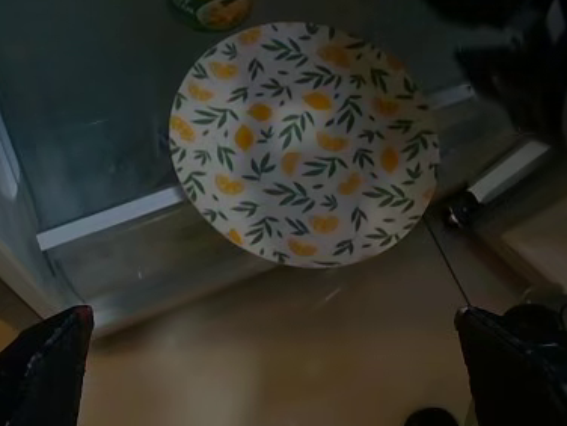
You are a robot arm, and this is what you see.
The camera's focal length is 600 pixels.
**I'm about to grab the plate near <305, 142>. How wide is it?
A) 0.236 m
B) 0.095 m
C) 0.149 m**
C

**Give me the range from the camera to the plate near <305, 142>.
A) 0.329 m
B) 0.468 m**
A

